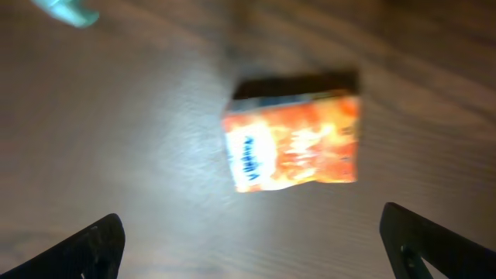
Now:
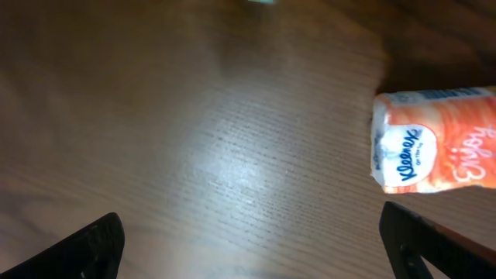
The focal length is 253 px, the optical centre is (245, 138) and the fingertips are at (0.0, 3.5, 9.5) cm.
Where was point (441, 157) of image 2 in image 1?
[278, 159]
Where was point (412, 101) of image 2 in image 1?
[244, 108]
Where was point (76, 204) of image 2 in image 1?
out of view
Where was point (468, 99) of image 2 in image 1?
[288, 106]
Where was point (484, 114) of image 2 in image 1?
[303, 120]
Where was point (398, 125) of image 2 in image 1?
[234, 131]
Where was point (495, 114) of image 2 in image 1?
[311, 119]
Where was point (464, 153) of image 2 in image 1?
[295, 154]
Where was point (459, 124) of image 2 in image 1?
[287, 128]
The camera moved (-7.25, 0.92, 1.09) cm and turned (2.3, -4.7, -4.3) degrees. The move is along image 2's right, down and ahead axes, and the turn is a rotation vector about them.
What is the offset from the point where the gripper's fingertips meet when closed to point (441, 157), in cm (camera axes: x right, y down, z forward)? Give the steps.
In image 1: (278, 159)
Lens distortion: small
Corrected for the turn = (278, 159) rotated by (-2.3, 4.7, 4.3) degrees = (297, 173)
Shift in x = 297 - 441 = -144 px
Pixels from centre = 297 - 245 = 52 px
Depth = (focal length × move right - pixels from centre × move ahead) / shift = (253 × (-7.25) - 52 × 1.09) / (-144) = (-1834.25 - 56.68) / (-144) = -1890.93 / (-144) = 13.1 cm
Right of the camera ≈ 10.3 cm
Down from the camera ≈ 1.0 cm
From the fingertips = (right, down, depth) - fingertips = (10.3, 1.0, 13.1) - (0.0, 3.5, 9.5) = (10.3, -2.5, 3.6) cm
Would the fingertips close on that exact spot? no
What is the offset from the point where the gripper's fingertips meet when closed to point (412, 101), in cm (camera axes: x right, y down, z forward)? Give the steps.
In image 1: (244, 108)
Lens distortion: small
Corrected for the turn = (244, 108) rotated by (-2.3, 4.7, 4.3) degrees = (267, 119)
Shift in x = 267 - 412 = -145 px
Pixels from centre = 267 - 245 = 22 px
Depth = (focal length × move right - pixels from centre × move ahead) / shift = (253 × (-7.25) - 22 × 1.09) / (-145) = (-1834.25 - 23.98) / (-145) = -1858.23 / (-145) = 12.8 cm
Right of the camera ≈ 8.6 cm
Down from the camera ≈ -1.9 cm
From the fingertips = (right, down, depth) - fingertips = (8.6, -1.9, 12.8) - (0.0, 3.5, 9.5) = (8.6, -5.4, 3.3) cm
Would the fingertips close on that exact spot? no
